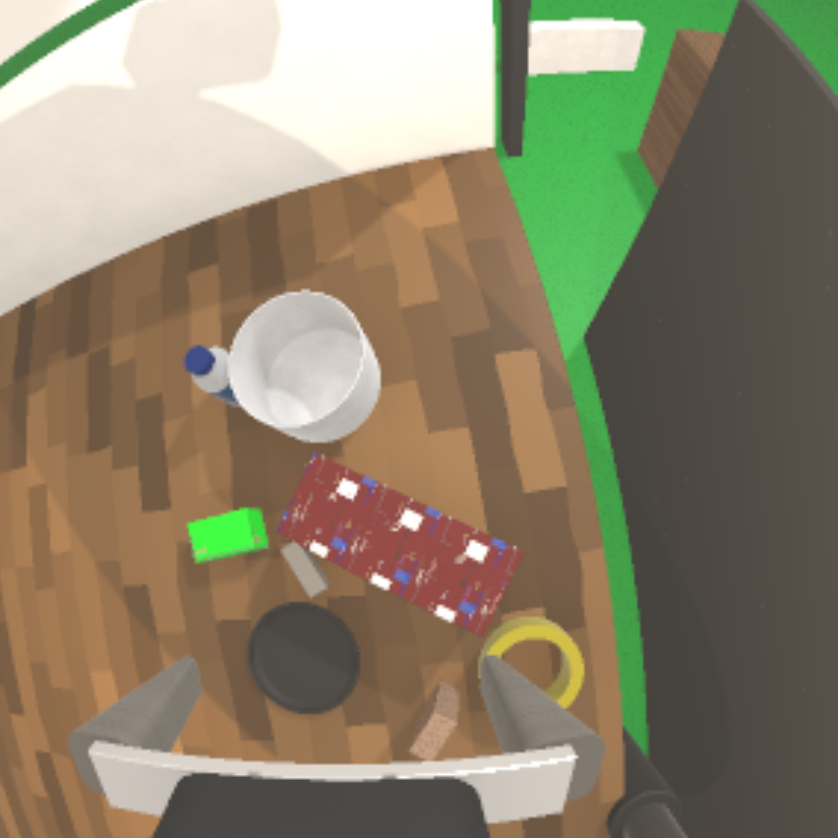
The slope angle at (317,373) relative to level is 0°.
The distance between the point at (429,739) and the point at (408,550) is 17.4cm.
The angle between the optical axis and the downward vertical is 14°.
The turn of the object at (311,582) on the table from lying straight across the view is 55°.
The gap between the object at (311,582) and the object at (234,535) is 2.1cm.
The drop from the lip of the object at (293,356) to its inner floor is 9.3cm.
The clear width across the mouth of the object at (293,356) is 13.6cm.
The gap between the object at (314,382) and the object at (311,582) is 10.7cm.
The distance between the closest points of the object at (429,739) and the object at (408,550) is 8.2cm.
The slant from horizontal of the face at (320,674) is 0°.
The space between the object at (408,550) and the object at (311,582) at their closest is 1.5cm.
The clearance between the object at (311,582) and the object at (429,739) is 15.6cm.
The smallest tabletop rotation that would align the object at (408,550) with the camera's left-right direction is 25°.
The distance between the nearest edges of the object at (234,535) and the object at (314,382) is 9.0cm.
